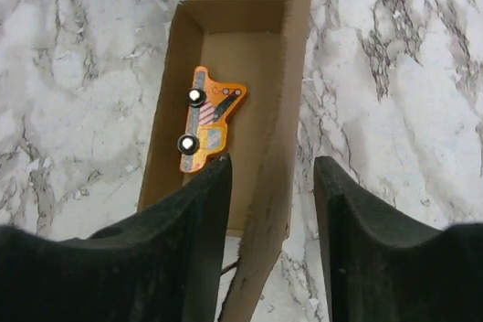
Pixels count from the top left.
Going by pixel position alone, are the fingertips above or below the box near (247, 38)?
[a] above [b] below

b

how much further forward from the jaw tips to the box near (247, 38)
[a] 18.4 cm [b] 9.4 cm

a

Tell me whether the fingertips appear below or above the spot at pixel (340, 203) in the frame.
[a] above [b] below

a

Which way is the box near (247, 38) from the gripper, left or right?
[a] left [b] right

a

